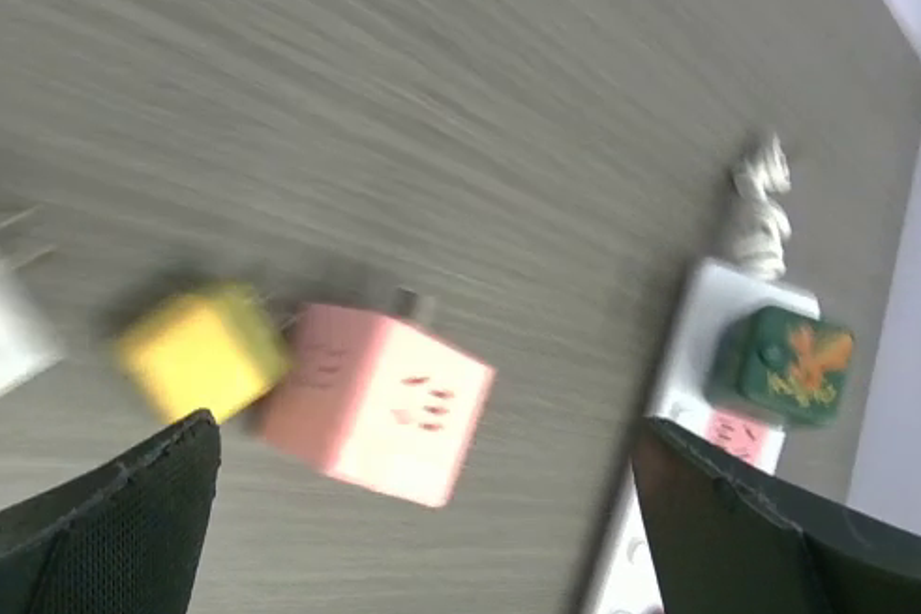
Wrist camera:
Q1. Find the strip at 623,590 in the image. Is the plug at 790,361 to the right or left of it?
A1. right

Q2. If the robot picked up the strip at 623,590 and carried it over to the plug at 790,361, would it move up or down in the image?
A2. up

